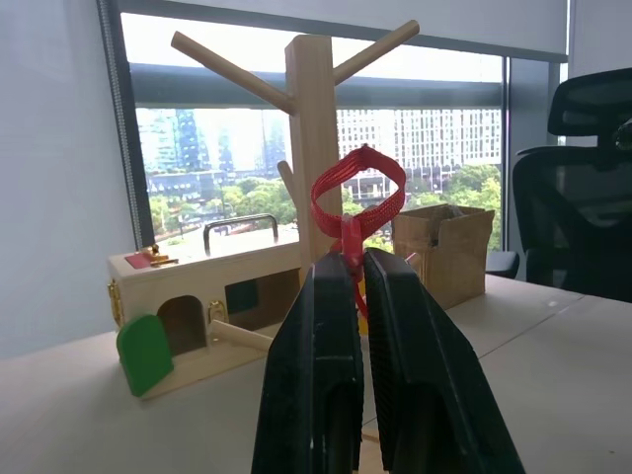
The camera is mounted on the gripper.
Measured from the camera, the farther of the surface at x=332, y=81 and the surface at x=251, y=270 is the surface at x=251, y=270.
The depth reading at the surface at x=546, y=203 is 96.4cm.
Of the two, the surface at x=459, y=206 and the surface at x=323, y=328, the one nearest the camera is the surface at x=323, y=328.
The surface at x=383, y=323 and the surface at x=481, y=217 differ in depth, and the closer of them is the surface at x=383, y=323.
